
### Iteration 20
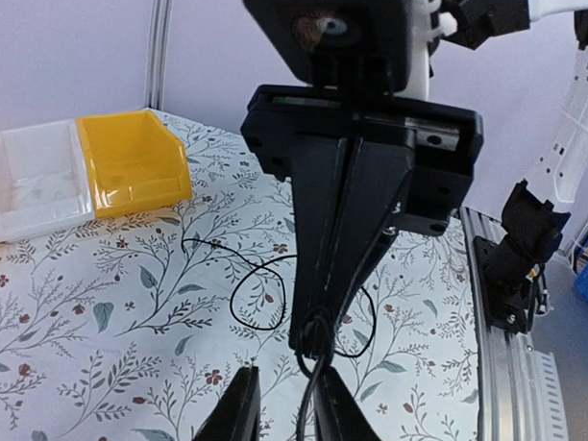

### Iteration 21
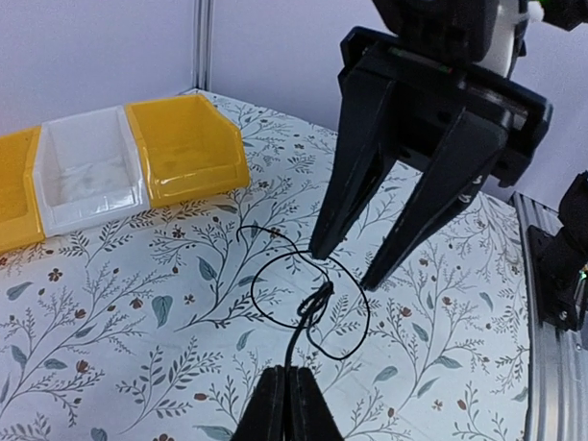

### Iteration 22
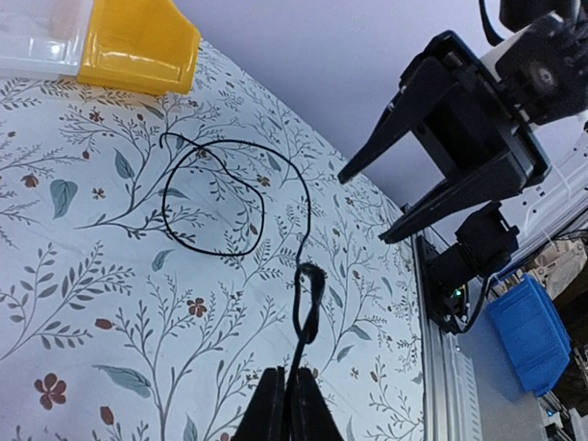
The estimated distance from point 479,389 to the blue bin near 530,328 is 24.6 centimetres.
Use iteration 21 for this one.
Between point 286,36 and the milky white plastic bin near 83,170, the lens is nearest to the milky white plastic bin near 83,170.
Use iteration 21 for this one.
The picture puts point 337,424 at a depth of 21.5 centimetres.
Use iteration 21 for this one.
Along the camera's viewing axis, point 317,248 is 13.3 centimetres out.
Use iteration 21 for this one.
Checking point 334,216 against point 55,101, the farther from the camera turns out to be point 55,101.
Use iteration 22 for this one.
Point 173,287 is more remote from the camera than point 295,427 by 12.9 centimetres.
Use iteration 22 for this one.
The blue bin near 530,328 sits 50.2 centimetres from the camera.
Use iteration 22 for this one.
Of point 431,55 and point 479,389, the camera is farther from point 479,389.
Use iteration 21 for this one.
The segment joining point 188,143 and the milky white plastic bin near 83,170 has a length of 16.4 centimetres.
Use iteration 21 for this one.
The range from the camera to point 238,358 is 24.7 centimetres.
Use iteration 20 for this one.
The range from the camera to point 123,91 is 61.4 centimetres.
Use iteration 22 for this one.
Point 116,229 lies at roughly 19.0 centimetres from the camera.
